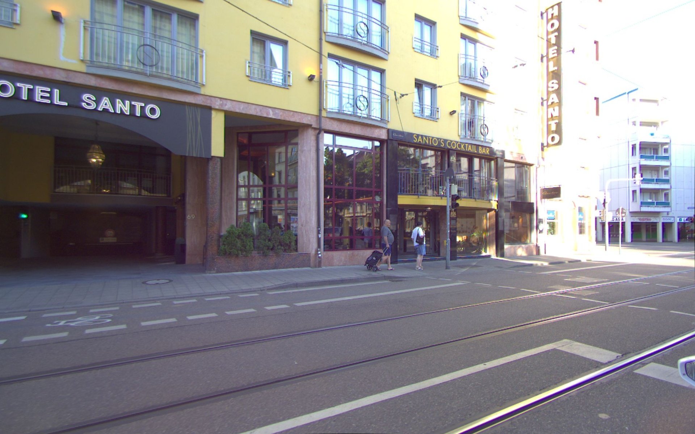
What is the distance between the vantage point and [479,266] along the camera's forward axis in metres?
13.9

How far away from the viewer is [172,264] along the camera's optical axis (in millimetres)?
12057

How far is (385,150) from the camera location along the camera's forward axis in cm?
1443

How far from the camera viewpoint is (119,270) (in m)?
10.5

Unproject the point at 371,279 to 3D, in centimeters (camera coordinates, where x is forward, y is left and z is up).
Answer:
(1050, -65, -168)

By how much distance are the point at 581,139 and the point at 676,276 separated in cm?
1526

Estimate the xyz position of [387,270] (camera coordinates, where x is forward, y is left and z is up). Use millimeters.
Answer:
(11763, -1234, -1617)

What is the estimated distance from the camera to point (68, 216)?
2562 cm

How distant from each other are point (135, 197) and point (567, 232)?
24.4 metres

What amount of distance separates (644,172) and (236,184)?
5287 centimetres

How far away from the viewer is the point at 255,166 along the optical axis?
19002 millimetres

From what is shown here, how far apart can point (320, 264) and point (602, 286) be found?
27.0 feet

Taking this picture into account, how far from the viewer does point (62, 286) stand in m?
8.28

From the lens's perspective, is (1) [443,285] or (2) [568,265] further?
(2) [568,265]

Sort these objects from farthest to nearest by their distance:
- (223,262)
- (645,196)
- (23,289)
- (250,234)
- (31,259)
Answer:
(645,196) → (31,259) → (250,234) → (223,262) → (23,289)

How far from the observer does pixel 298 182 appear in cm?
1284

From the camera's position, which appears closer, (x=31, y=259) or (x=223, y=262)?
(x=223, y=262)

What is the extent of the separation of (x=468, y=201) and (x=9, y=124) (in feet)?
61.2

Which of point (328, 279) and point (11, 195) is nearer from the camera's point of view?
point (328, 279)

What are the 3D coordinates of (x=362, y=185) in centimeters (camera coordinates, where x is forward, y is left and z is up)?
(1411, -47, 130)

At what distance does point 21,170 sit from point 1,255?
400cm

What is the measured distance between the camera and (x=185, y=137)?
34.7 feet

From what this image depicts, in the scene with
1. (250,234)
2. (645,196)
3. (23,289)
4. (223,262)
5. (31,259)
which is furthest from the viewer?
(645,196)
